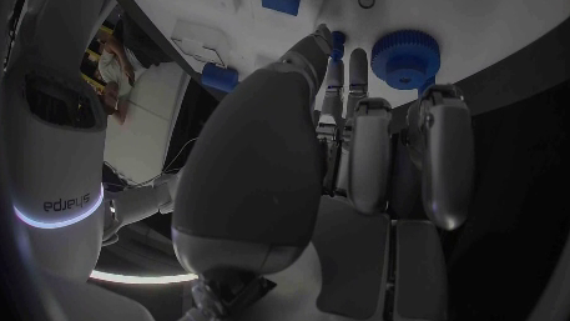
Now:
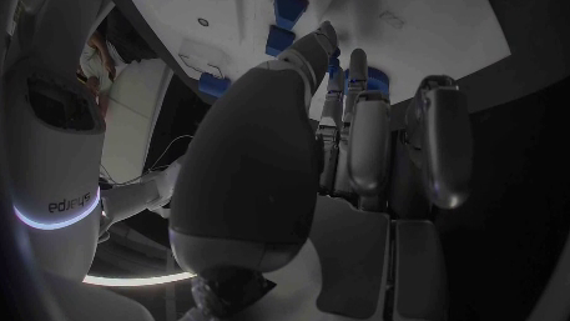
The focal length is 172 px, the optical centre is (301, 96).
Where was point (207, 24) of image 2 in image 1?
out of view
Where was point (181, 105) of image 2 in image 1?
[200, 108]
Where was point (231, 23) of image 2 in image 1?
out of view
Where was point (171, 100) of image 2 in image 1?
[190, 103]
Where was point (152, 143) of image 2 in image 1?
[171, 145]
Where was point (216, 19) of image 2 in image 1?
out of view
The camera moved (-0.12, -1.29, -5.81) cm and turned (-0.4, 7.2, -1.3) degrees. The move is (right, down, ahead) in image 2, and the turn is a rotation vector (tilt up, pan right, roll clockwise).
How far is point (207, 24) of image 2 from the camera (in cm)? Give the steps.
Match in image 1: out of view, so can't triangulate
Depth ≈ 15.5 cm
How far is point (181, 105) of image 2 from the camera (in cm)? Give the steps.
Match in image 1: (200, 108)
Lens distortion: too large to triangulate
Depth ≈ 137.8 cm
